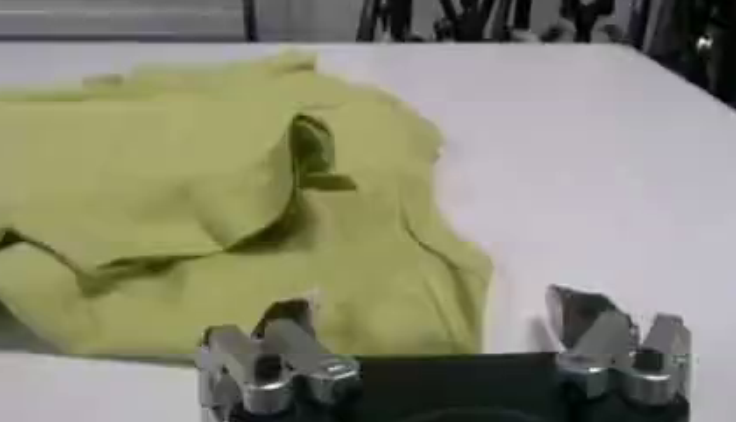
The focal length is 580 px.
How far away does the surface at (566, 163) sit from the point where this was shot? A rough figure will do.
36 centimeters
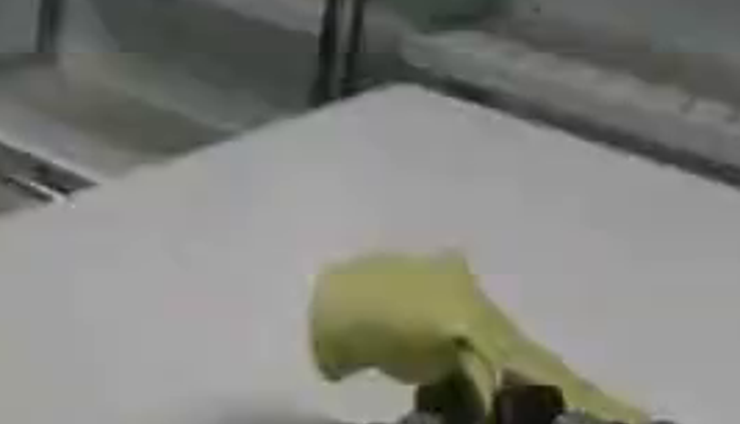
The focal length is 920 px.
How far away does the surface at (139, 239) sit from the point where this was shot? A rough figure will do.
41 centimeters
